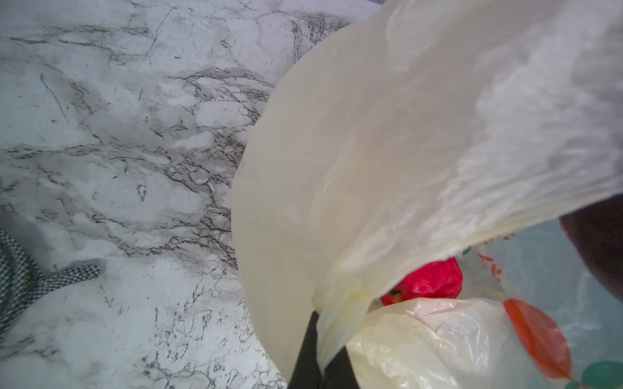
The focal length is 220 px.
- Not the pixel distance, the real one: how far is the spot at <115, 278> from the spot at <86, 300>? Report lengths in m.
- roughly 0.024 m
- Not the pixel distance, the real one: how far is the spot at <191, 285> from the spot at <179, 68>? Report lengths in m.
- roughly 0.223 m
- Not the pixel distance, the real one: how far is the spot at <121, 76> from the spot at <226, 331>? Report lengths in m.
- roughly 0.268 m
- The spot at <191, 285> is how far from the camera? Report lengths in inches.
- It's roughly 7.8 in from the lens.
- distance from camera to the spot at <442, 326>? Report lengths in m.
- It's about 0.125 m away.
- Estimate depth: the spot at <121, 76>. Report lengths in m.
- It's roughly 0.232 m from the lens.
